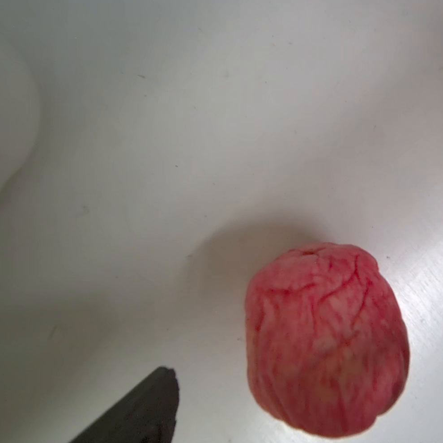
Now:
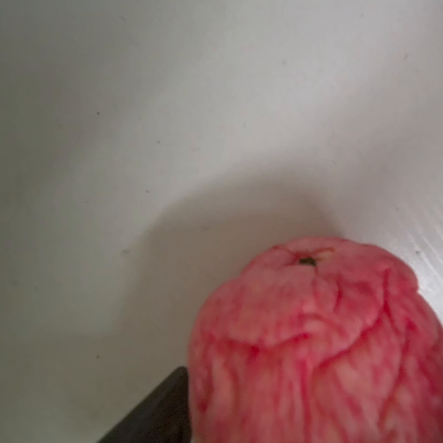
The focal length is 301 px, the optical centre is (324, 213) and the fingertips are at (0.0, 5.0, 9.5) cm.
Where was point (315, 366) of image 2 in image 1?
[319, 299]
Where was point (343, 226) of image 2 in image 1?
[335, 238]
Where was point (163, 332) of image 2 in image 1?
[212, 311]
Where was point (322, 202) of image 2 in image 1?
[321, 223]
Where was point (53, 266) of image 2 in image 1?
[142, 265]
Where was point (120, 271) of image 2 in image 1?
[186, 269]
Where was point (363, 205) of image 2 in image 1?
[349, 225]
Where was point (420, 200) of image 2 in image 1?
[388, 220]
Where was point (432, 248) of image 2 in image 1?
[397, 255]
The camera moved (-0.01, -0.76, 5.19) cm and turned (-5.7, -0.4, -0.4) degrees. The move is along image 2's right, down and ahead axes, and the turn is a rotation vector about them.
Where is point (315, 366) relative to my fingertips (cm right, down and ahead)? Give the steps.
Match in image 1: (319, 299)
Lens distortion: small
Without the rotation = (319, 299) rotated by (5.7, 0.4, 0.4) degrees = (321, 267)
Parallax in y = 267 - 366 = -99 px
Pixels from centre = 267 - 213 = 54 px
Depth = (focal length * move down - pixels from centre * move ahead) / parallax = (301 * (-0.76) - 54 * 5.19) / (-99) = (-228.76 - 280.26) / (-99) = -509.02 / (-99) = 5.1 cm
Right of the camera = (x - centre x) * depth / focal length = (315 - 324) * 5.1 / 301 = -0.2 cm
Down from the camera = (y - centre y) * depth / focal length = (366 - 213) * 5.1 / 301 = 2.6 cm
Offset = (right, down, depth) - fingertips = (-0.2, 2.6, 5.1) - (0.0, 5.0, 9.5) = (-0.2, -2.4, -4.4) cm
Is that point where the fingertips would close? no
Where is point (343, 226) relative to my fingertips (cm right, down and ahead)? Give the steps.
Match in image 1: (335, 238)
Lens distortion: small, but non-square pixels can throw off triangulation
Depth by eye ~ 11.1 cm
Right of the camera = (x - centre x) * depth / focal length = (343 - 324) * 11.1 / 301 = 0.7 cm
Down from the camera = (y - centre y) * depth / focal length = (226 - 213) * 11.1 / 301 = 0.5 cm
Offset = (right, down, depth) - fingertips = (0.7, 0.5, 11.1) - (0.0, 5.0, 9.5) = (0.7, -4.5, 1.6) cm
Is that point where the fingertips would close? no
